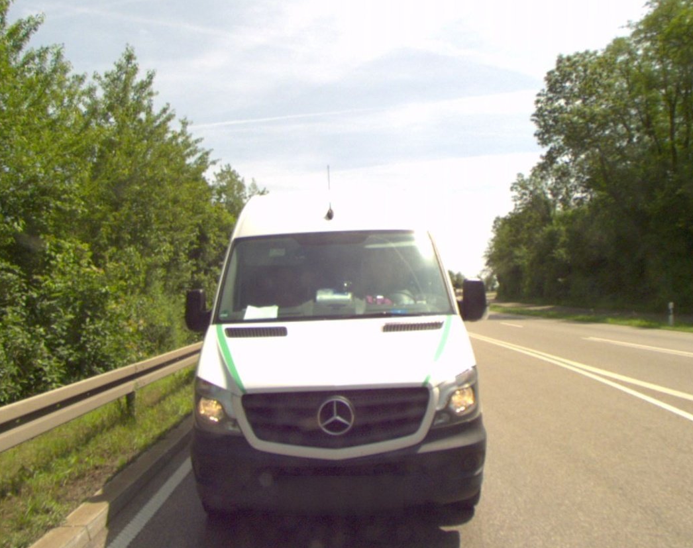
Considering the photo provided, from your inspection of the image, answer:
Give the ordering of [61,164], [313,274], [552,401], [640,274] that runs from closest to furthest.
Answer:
1. [313,274]
2. [552,401]
3. [61,164]
4. [640,274]

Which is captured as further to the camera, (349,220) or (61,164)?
(61,164)

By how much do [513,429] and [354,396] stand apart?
4.35 metres

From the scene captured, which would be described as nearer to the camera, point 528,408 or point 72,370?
point 528,408

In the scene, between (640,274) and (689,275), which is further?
(640,274)

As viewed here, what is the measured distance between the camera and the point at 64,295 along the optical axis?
1044 cm

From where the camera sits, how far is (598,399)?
8.92 meters

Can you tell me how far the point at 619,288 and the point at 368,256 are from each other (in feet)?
163

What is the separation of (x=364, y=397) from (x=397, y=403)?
0.62 feet

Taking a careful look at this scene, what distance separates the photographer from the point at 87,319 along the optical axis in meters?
10.0

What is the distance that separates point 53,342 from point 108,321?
5.84ft

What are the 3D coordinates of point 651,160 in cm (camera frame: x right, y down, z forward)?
(2102, -774, 4266)

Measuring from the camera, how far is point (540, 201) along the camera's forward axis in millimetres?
67543

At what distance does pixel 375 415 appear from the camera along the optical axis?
132 inches

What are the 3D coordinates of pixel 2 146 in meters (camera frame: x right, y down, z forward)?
(-4.50, -1.65, 7.86)

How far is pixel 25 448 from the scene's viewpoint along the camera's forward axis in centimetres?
445

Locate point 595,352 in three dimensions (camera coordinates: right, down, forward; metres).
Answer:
(6.29, 2.04, 15.38)

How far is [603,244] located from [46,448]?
52729 millimetres

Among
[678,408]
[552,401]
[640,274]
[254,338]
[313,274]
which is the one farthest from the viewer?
[640,274]

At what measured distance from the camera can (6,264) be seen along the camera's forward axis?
10.2 meters

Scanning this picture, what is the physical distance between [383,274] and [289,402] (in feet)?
8.35

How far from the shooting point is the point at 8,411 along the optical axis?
8867 millimetres

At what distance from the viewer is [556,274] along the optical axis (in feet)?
213
